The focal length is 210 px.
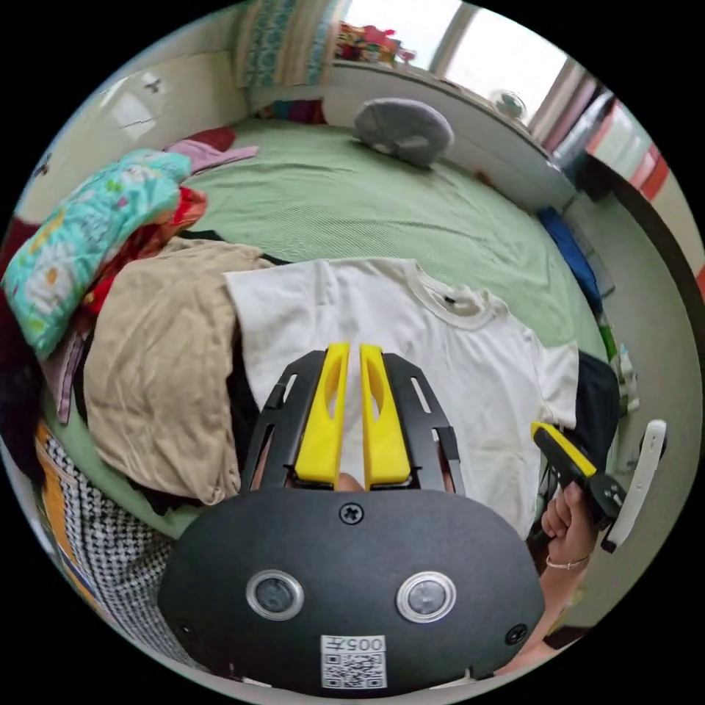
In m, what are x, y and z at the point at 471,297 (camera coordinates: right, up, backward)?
(0.261, 0.139, -0.413)

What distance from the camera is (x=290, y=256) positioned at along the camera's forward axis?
378 mm

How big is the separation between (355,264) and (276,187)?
16.59 inches

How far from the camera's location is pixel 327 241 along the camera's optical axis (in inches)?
16.36

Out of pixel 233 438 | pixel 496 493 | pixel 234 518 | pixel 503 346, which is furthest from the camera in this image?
pixel 503 346

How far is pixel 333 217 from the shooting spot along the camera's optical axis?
1.484 ft

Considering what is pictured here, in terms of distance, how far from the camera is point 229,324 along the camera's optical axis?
9.20 inches

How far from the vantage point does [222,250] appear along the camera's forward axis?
293 millimetres

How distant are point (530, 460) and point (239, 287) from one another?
662mm

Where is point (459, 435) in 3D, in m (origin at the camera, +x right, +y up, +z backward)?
(0.191, -0.143, -0.341)

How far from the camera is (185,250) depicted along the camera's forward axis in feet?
0.97

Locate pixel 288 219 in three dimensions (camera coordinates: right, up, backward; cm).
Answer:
(-16.7, 34.6, -43.2)

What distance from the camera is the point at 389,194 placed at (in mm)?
567

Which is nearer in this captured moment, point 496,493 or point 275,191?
point 496,493

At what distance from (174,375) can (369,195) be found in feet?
2.25

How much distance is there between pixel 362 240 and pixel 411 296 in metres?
0.18

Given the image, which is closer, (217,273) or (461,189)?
(217,273)

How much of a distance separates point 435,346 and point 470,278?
26.2 centimetres

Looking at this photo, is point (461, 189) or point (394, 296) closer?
point (394, 296)

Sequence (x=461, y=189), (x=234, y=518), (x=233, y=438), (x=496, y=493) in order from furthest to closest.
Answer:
(x=461, y=189), (x=496, y=493), (x=233, y=438), (x=234, y=518)

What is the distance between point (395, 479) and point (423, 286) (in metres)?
0.41

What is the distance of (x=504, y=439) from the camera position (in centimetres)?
35.0

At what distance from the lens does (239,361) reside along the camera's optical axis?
0.26m
